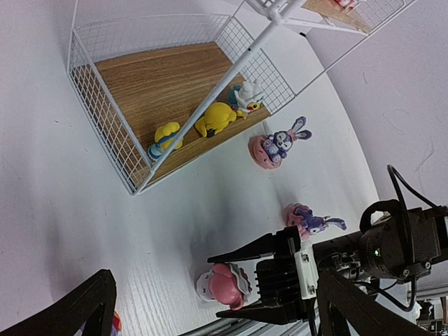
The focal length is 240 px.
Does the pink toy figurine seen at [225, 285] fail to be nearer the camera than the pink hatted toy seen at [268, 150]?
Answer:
no
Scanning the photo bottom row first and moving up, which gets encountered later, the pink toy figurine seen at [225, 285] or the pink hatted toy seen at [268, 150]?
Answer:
the pink hatted toy
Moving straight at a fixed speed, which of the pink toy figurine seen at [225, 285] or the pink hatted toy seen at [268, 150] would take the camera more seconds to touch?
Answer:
the pink hatted toy
